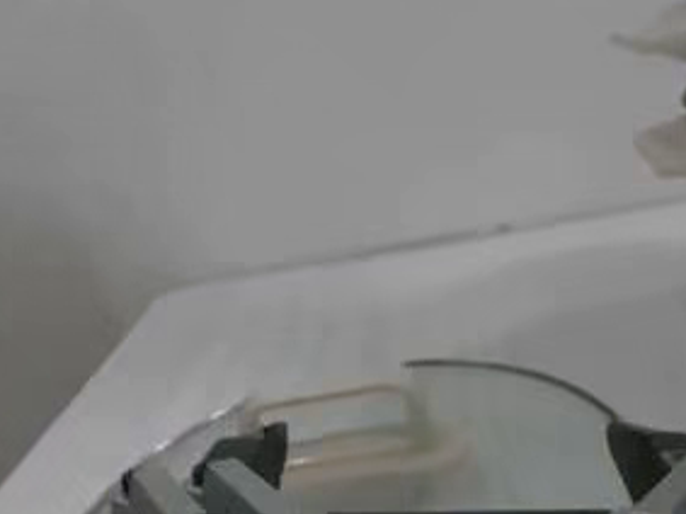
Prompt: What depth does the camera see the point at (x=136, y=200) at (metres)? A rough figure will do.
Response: about 0.79 metres

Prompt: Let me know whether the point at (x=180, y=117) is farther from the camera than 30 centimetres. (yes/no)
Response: yes

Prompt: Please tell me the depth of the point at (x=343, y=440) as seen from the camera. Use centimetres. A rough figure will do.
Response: about 38 centimetres

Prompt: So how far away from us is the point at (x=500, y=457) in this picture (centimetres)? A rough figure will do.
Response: about 40 centimetres

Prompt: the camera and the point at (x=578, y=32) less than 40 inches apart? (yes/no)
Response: yes

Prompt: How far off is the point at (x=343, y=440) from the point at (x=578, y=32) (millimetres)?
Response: about 485 millimetres

